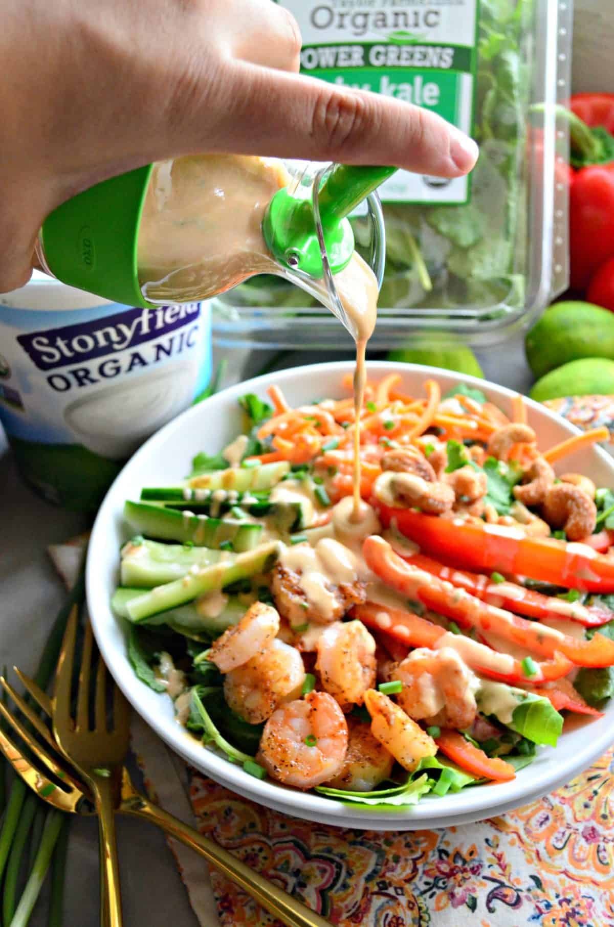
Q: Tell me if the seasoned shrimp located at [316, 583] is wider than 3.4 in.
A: Nope
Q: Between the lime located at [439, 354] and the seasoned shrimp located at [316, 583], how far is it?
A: 8.4 in
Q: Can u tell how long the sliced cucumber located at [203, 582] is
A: 2.9 in
